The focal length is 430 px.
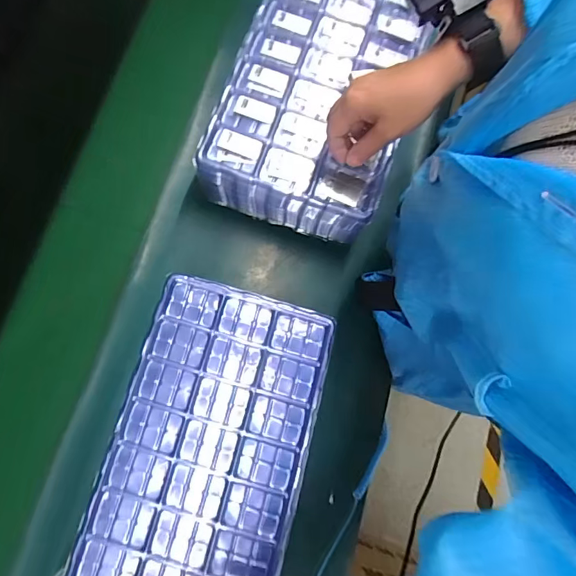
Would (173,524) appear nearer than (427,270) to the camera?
No

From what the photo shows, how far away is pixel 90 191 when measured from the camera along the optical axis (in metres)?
0.568

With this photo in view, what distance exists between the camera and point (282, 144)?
48.5 centimetres

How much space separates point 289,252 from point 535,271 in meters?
0.398

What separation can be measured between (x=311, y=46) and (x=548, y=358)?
456mm

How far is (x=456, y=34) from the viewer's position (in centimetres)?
34.8

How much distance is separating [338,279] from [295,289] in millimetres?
59

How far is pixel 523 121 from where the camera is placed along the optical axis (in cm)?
22.4

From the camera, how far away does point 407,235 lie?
0.381 m

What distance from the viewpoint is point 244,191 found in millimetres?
493

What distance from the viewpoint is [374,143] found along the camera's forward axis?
0.409 metres

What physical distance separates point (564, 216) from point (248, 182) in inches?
13.12

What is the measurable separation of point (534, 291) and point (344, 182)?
0.309 meters

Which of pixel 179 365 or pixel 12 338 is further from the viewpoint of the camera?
pixel 12 338

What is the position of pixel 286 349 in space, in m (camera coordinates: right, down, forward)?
(-0.005, 0.069, 0.512)

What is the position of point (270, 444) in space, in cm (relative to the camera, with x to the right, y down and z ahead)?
(-2.3, 17.1, 49.5)

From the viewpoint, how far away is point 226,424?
0.490 metres

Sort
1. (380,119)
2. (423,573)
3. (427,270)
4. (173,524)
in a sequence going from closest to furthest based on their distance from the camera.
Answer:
(423,573), (427,270), (380,119), (173,524)

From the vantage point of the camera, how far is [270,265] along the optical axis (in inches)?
22.95

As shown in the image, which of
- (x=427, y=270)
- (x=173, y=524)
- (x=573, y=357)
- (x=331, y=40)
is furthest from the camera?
(x=331, y=40)

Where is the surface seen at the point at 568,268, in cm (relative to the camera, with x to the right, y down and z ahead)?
(11.4, -0.9, 19.2)

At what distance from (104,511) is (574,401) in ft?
1.487

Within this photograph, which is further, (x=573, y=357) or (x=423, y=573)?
(x=423, y=573)
